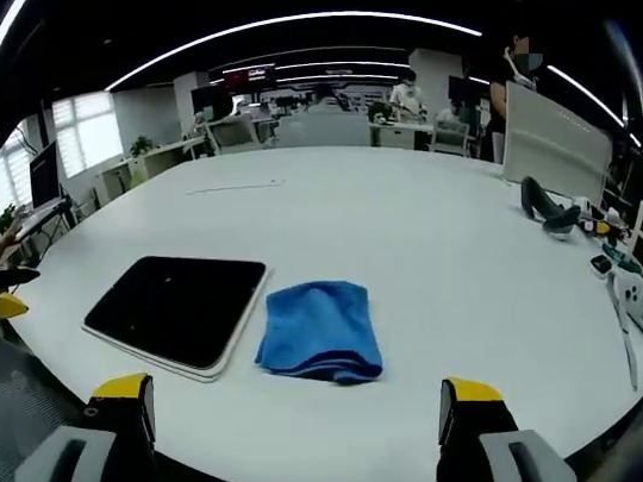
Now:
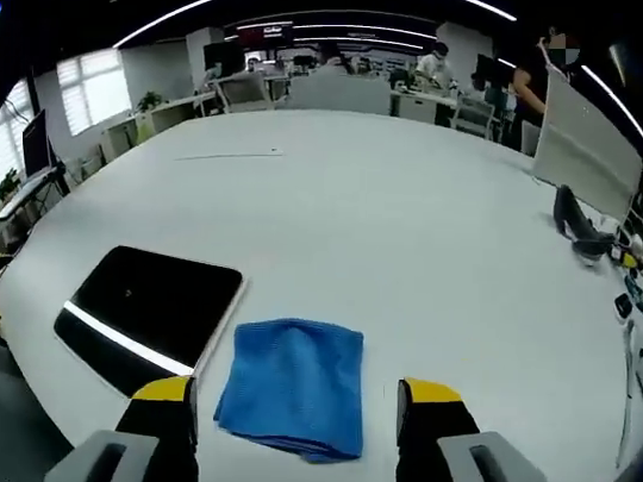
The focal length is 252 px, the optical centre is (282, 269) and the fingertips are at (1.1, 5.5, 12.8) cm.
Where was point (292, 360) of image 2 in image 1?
[315, 309]
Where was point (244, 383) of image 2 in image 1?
[279, 332]
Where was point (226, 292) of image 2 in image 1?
[253, 278]
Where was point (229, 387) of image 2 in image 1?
[267, 336]
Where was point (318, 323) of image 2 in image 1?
[333, 281]
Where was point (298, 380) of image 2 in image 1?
[322, 321]
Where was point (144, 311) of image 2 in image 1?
[177, 300]
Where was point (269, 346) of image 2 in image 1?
[296, 304]
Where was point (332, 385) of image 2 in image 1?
[349, 321]
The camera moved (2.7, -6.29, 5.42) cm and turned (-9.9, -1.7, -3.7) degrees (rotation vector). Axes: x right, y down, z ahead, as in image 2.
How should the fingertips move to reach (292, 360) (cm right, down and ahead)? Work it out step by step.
Match in image 1: (315, 309)
Lens distortion: small
With the camera's turn undone = (315, 309) rotated by (9.9, 1.7, 3.7) degrees = (321, 267)
Parallax in y = 267 - 360 = -93 px
Pixels from centre = 267 - 269 = -2 px
Depth = (focal length * move down - pixels from centre * move ahead) / parallax = (252 * (-6.29) - (-2) * 5.42) / (-93) = (-1585.08 - (-10.84)) / (-93) = -1574.24 / (-93) = 16.9 cm
Right of the camera: about 0.7 cm
Down from the camera: about 6.5 cm
From the fingertips = (right, down, depth) - fingertips = (0.7, 6.5, 16.9) - (1.1, 5.5, 12.8) = (-0.4, 1.0, 4.1) cm
Between the fingers? no
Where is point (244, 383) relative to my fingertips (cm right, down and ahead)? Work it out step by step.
Match in image 1: (279, 332)
Lens distortion: too large to triangulate
Depth: about 16.2 cm
Right of the camera: about -2.7 cm
Down from the camera: about 8.1 cm
From the fingertips = (right, down, depth) - fingertips = (-2.7, 8.1, 16.2) - (1.1, 5.5, 12.8) = (-3.8, 2.6, 3.4) cm
Between the fingers? no
